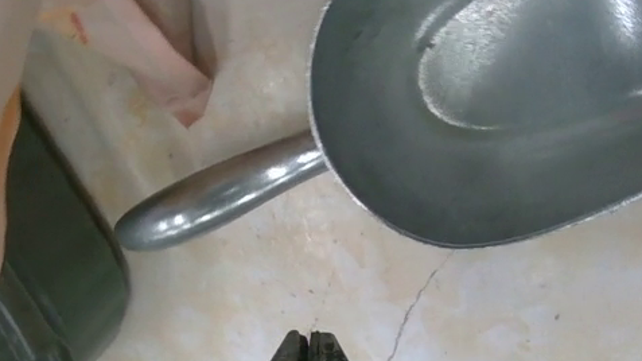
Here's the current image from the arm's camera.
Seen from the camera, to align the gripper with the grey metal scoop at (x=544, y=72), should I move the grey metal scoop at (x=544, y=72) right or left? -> left
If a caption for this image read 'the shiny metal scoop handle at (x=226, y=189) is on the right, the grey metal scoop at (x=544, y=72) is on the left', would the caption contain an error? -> yes
